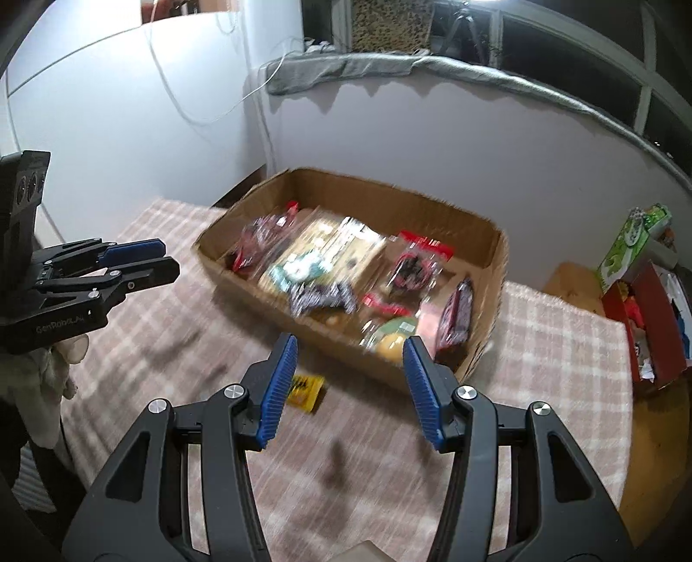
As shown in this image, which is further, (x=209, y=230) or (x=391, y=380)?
(x=209, y=230)

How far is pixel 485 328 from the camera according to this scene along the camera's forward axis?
159 mm

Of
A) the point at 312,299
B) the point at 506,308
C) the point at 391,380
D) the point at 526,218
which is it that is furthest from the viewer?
the point at 526,218

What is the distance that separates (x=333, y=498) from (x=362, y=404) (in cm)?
7.8

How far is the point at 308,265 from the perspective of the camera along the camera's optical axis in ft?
0.721

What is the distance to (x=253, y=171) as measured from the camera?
0.751 metres

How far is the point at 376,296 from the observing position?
22.2 centimetres

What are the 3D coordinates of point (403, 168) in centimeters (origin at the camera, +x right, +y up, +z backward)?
(14.5, 26.9, -63.5)

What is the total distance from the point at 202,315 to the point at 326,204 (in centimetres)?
19.6

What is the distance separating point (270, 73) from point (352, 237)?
62.1cm

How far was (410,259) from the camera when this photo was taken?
0.746 feet

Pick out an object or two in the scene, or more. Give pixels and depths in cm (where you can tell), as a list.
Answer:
- checked tablecloth (173, 303): 25.6 cm
- small yellow snack packet (308, 391): 18.5 cm
- cardboard box (489, 311)
- green snack bag (632, 242)
- red box (649, 320)

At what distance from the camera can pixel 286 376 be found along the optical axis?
0.097 m

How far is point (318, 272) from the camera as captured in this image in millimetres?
218

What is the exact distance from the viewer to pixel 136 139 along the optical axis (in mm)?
358

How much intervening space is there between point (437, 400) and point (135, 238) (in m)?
0.492

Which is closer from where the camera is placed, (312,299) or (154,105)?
(312,299)

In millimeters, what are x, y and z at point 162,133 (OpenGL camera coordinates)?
(-398, 301, -412)
